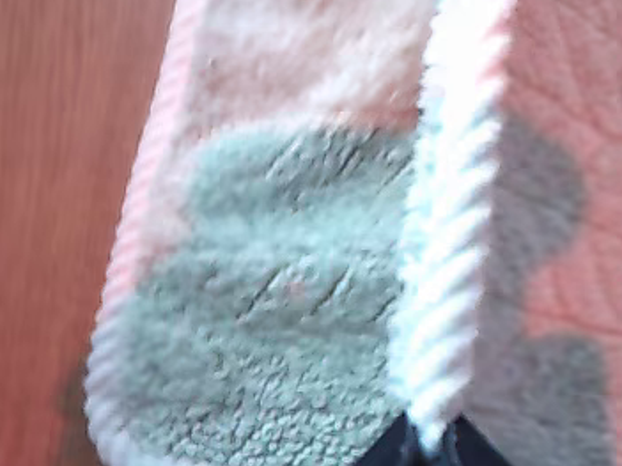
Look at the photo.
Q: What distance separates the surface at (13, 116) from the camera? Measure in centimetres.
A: about 25.7 centimetres
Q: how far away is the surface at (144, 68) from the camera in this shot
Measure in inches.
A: about 9.7 inches
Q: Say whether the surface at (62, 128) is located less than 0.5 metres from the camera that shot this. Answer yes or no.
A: yes
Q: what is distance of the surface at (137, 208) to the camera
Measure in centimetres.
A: about 23.6 centimetres
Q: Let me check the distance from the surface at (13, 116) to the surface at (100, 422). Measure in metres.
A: about 0.097 metres
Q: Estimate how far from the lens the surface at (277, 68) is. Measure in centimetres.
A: about 22.5 centimetres
